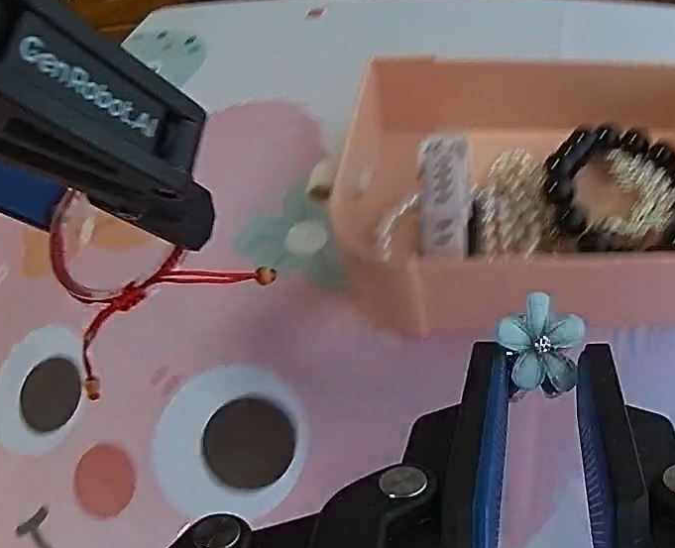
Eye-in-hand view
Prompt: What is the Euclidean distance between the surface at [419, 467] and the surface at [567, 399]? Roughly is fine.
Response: 166 millimeters

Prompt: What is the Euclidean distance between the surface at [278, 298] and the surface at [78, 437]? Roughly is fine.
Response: 120 millimeters

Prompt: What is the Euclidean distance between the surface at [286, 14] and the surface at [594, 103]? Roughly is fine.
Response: 267 millimeters

